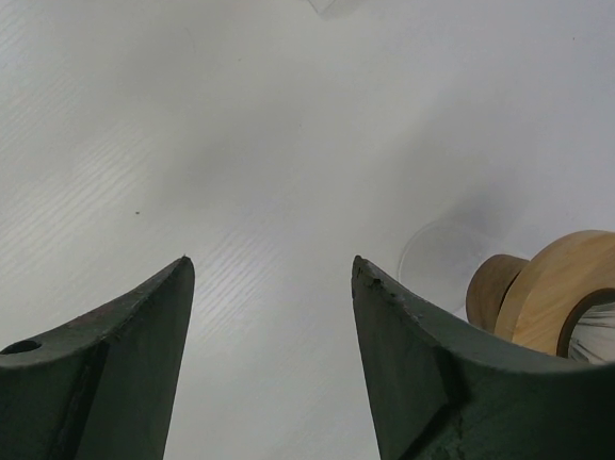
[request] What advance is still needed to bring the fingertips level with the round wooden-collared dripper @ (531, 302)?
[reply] ~1.5 cm.
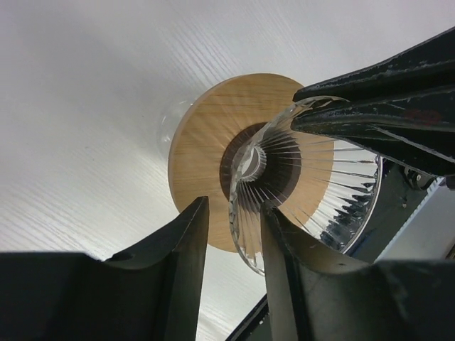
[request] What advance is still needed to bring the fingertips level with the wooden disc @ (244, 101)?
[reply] ~5.7 cm.
